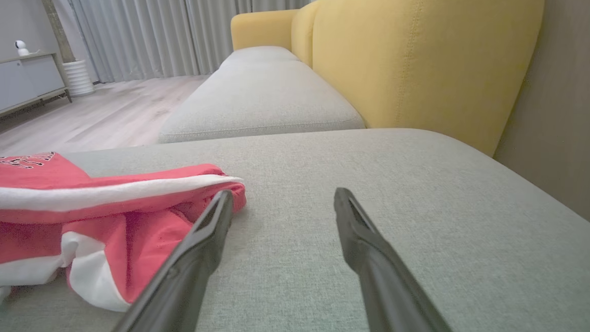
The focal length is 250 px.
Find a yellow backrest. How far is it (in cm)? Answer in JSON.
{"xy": [425, 35], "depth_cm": 48.4}
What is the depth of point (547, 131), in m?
0.504
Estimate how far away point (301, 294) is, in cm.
18.6
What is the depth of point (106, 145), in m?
1.479
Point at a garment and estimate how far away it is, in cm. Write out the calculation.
Pixel: (54, 218)
Edge pixels: (96, 305), (99, 178)
Size in the image = √((99 − 96)² + (305 − 178)²) = 127 px
Real size ≈ 9.4 cm
Distance from the camera = focal length × real size / size in the image = 250 × 9.4 / 127 = 18.5 cm
